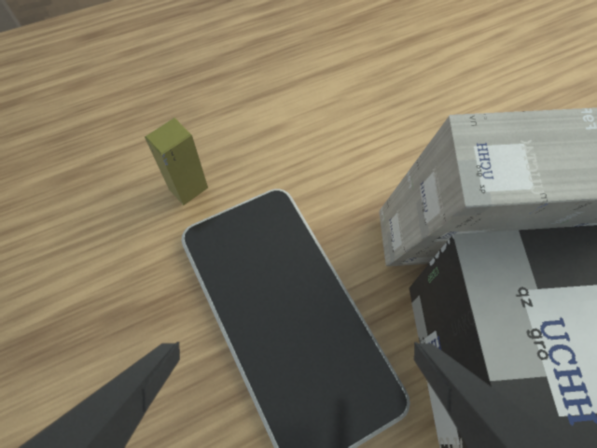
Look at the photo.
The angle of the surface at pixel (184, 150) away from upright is 0°.
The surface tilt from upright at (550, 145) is 80°.
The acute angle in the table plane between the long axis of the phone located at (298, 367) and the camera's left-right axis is 62°.
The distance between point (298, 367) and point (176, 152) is 0.134 m.
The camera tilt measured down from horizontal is 64°.
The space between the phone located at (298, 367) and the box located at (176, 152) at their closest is 0.018 m.
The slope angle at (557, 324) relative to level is 0°.
